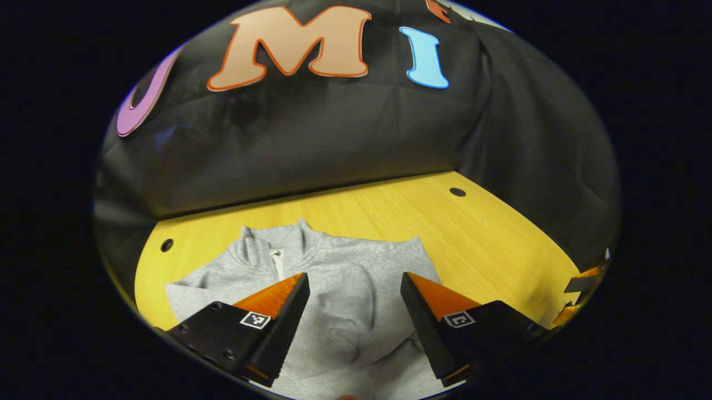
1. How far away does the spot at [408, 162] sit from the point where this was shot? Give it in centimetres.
48.2 cm
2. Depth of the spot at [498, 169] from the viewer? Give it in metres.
0.518 m
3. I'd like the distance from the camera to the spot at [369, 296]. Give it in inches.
7.8 in
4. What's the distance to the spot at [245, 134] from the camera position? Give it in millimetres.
299 mm
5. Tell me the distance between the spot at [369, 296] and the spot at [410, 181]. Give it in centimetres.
39.7 cm
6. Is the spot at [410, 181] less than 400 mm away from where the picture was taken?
no
